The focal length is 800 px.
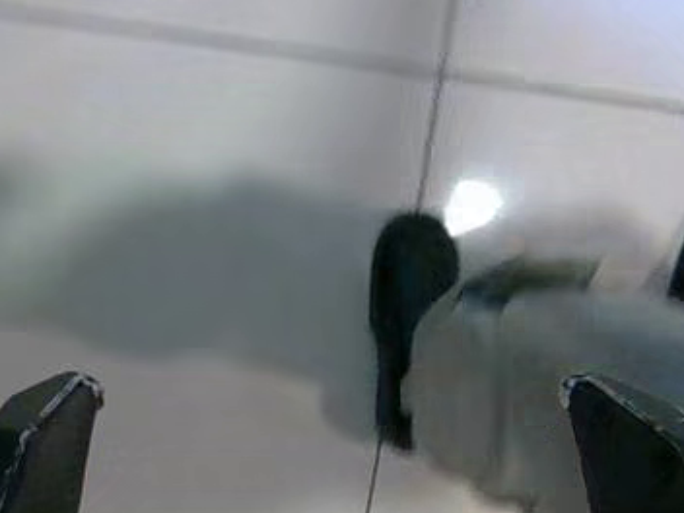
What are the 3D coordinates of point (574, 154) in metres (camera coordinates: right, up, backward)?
(0.182, 0.080, -0.643)

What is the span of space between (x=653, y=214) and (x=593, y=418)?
59.0cm

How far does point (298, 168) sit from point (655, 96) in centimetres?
28.4

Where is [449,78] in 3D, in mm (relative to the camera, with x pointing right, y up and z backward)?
(82, 137, -628)

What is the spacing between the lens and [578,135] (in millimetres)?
641

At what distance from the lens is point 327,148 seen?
2.050 ft

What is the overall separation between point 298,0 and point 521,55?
0.18m

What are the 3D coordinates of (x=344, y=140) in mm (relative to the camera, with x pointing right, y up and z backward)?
(2, 90, -626)

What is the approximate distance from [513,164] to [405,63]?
0.383ft

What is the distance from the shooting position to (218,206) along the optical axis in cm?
62.5

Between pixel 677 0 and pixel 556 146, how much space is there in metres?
0.14

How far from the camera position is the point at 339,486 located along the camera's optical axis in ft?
2.19

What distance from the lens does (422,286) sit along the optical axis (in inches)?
24.25

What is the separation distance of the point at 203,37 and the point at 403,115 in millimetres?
165

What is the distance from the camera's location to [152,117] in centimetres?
61.0

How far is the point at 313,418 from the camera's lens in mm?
657

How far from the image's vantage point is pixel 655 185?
0.65 meters

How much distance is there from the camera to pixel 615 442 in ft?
0.34
